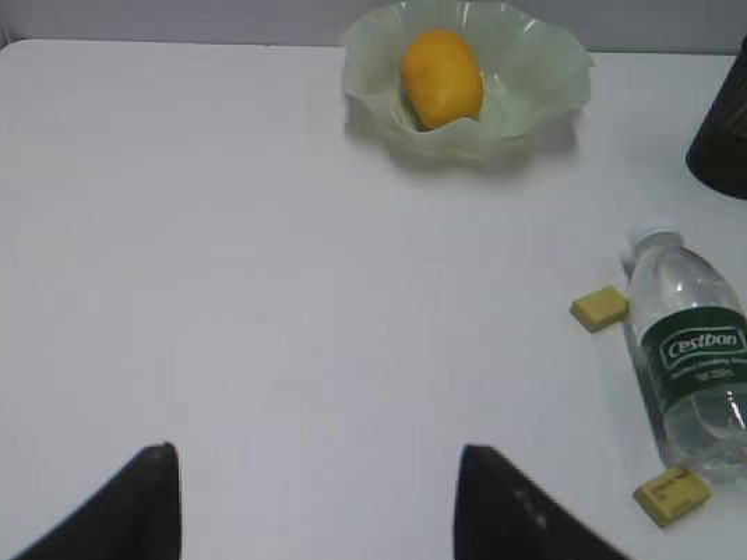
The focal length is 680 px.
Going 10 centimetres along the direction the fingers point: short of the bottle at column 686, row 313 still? yes
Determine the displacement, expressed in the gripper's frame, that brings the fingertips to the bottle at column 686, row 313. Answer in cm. 21.3 centimetres right, 6.9 centimetres down, 26.4 centimetres forward
